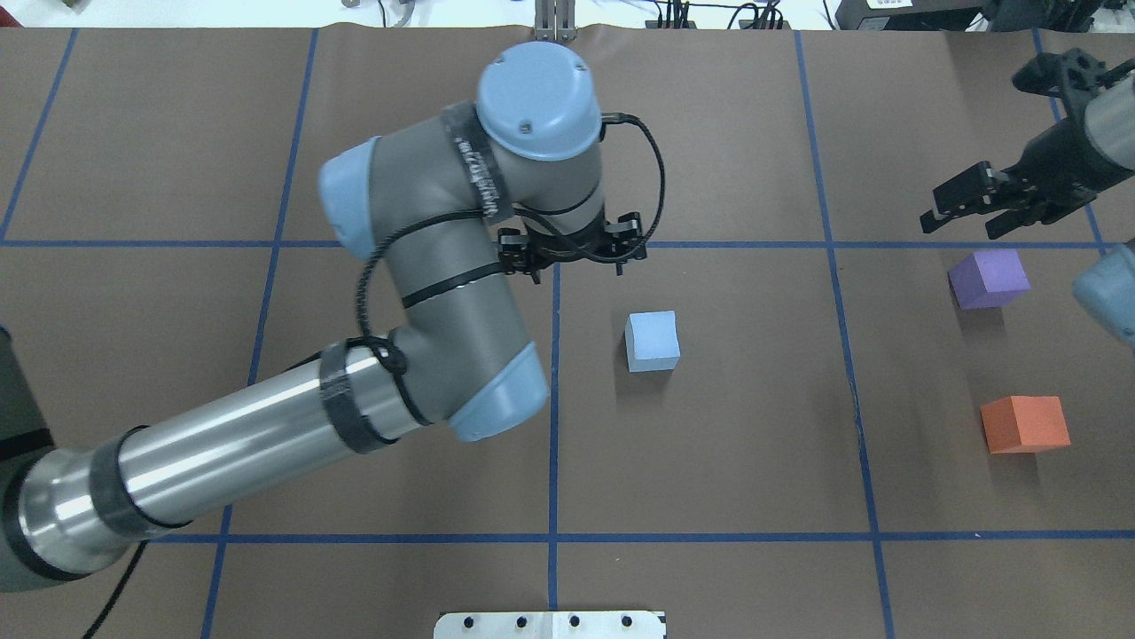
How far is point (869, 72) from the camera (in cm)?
102.0
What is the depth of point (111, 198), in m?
0.915
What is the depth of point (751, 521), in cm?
76.7
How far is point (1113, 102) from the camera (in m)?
0.513
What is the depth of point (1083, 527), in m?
0.771
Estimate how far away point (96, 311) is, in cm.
85.5
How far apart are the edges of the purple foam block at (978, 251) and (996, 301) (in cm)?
7.0
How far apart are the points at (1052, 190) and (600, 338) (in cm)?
51.2
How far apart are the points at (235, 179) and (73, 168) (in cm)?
24.4
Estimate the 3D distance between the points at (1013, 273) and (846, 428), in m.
0.304
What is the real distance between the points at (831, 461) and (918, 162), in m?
0.493
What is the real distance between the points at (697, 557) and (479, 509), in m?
0.273
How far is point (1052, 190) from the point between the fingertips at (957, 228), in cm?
12.7
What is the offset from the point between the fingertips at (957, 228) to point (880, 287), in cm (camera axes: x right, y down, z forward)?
0.7, 5.7, 18.8
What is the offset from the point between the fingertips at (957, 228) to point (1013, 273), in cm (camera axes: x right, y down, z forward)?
15.4, 4.1, 12.6
